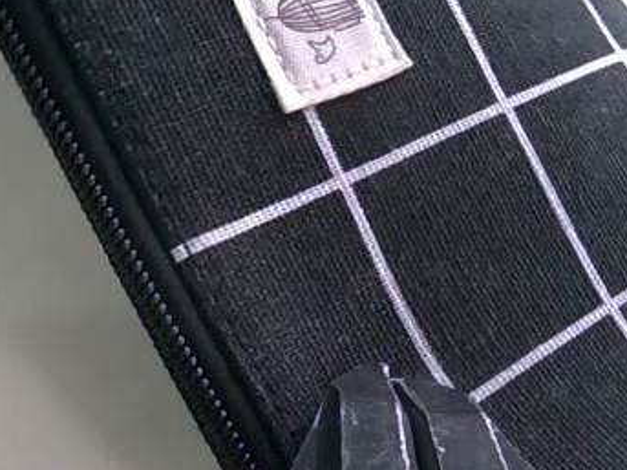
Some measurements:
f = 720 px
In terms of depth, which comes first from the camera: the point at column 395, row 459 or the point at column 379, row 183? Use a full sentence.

Of the point at column 395, row 459 and the point at column 379, row 183, nearest the camera position is the point at column 395, row 459.

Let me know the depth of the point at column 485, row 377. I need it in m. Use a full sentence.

Measured from the camera, the point at column 485, row 377 is 0.112 m away.

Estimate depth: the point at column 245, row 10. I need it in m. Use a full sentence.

Seen from the camera, the point at column 245, row 10 lies at a depth of 0.113 m.

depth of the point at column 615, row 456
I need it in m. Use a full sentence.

The camera sees the point at column 615, row 456 at a depth of 0.116 m.

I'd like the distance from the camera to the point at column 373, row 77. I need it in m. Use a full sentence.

Looking through the camera, the point at column 373, row 77 is about 0.120 m away.

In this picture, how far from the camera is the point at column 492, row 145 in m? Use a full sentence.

Measured from the camera, the point at column 492, row 145 is 0.127 m away.

